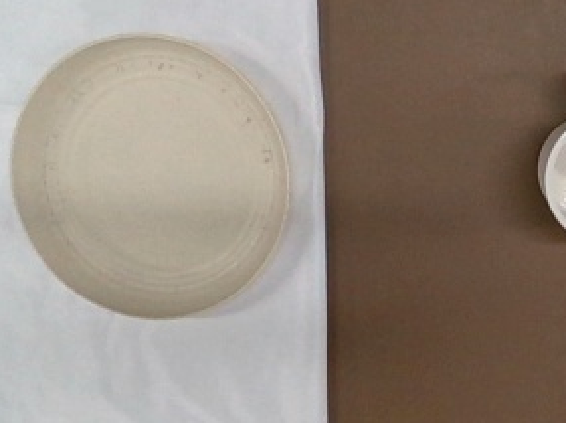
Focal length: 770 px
Estimate how far the spot at pixel column 228, row 342 lies from the spot at pixel column 274, row 109 in the physical scene. (Unit: centimetres) 20.0
Can you tell how far the spot at pixel column 274, row 109 is from the camera, in centimetres? 62.0
Tell me the distance between the spot at pixel column 185, row 97 and the spot at pixel column 371, row 297. (Unit: centimetres) 22.0
